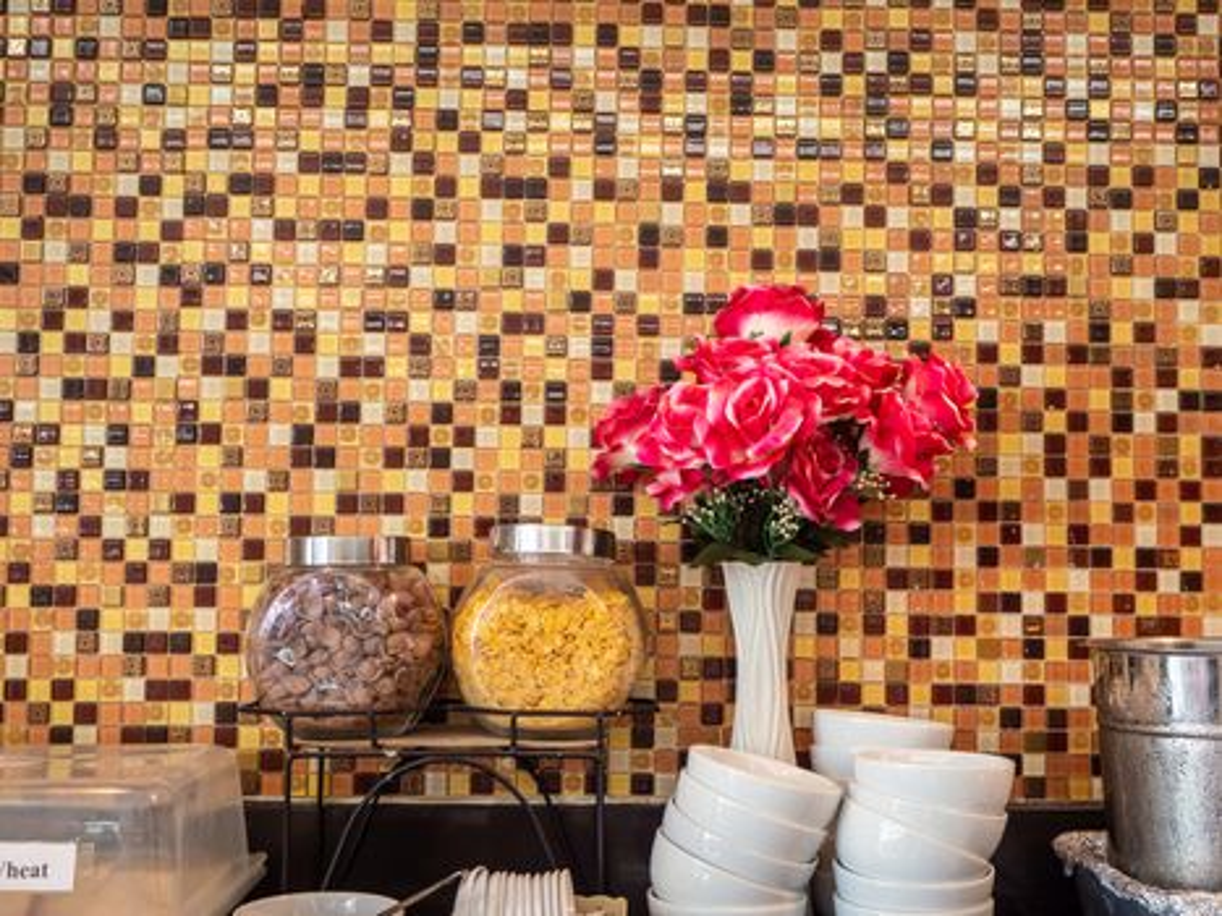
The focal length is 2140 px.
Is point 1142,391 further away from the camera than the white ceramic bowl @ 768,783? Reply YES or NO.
YES.

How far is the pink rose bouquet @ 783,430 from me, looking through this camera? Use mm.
About 2011 mm.

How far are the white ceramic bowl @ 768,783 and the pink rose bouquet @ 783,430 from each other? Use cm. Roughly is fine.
Estimated: 33 cm.

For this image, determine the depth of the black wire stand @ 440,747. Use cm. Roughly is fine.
Approximately 205 cm.

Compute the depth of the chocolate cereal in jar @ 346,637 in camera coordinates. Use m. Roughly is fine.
2.05 m from the camera.

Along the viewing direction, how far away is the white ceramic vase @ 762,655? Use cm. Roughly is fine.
212 cm.

